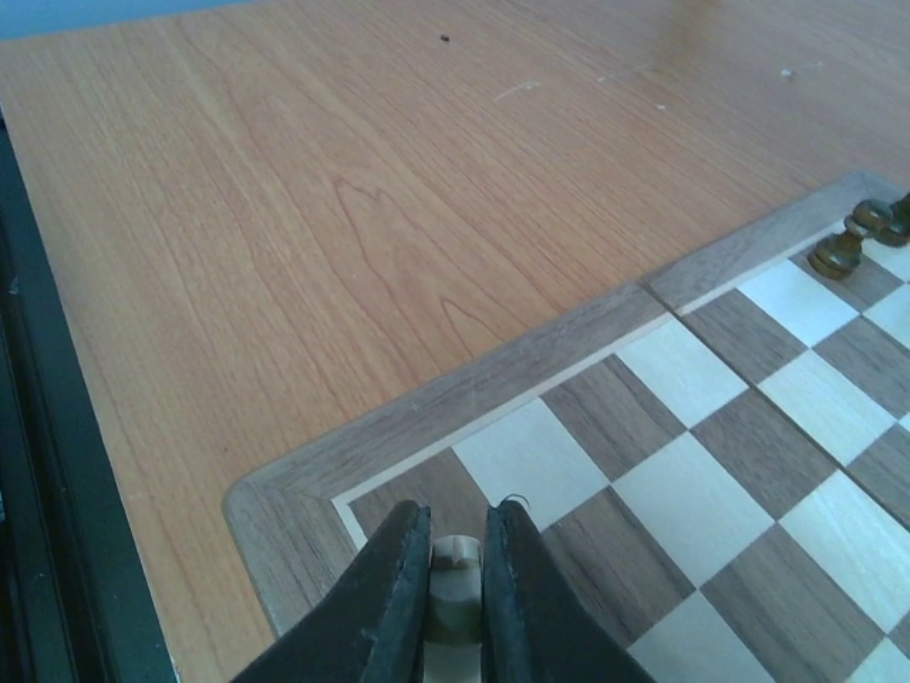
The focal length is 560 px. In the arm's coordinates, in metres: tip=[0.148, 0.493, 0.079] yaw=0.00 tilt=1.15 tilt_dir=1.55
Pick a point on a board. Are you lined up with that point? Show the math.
Board: pixel (700, 433)
Where the gripper would land if it went straight down: (461, 537)
Error right in the picture ~ 0.068 m
Error up in the picture ~ 0.045 m
Picture right, in the arm's axes = (cos(yaw), sin(yaw)) = (cos(0.00), sin(0.00)) = (1.000, 0.000)
Picture up, in the arm's axes = (-sin(yaw), cos(yaw)) = (0.000, 1.000)
Move = error right * picture right + error up * picture up = 0.068 * (1.000, 0.000) + 0.045 * (0.000, 1.000) = (0.068, 0.045) m
Target = tip + move = (0.148, 0.493) + (0.068, 0.045) = (0.216, 0.538) m
Distance to move = sqrt(0.068**2 + 0.045**2) = 0.082 m
Lined up (within 0.02 m)? 0.082 >= 0.02, so no
